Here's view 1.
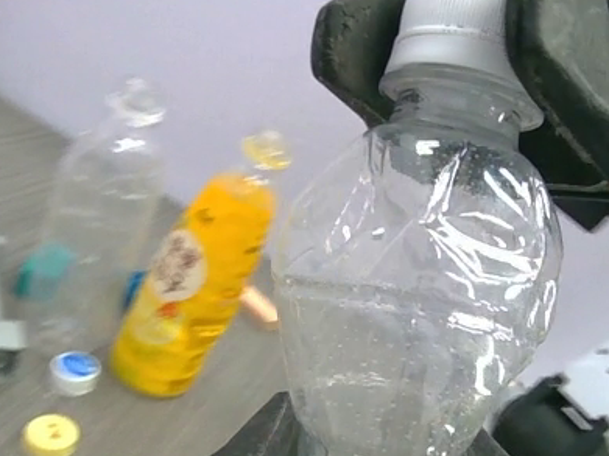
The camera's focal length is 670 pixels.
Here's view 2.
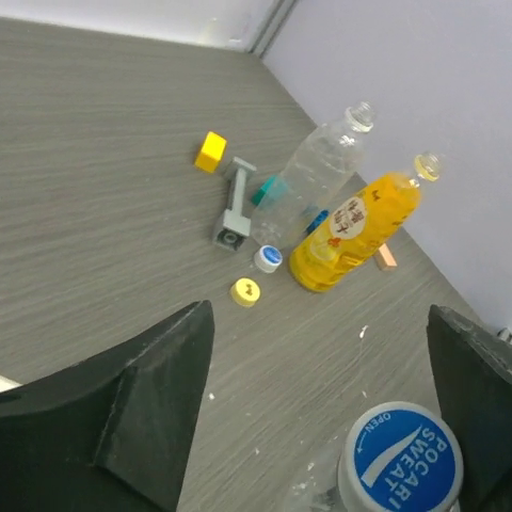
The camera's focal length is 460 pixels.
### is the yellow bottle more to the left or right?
Right.

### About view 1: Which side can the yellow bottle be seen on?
Left.

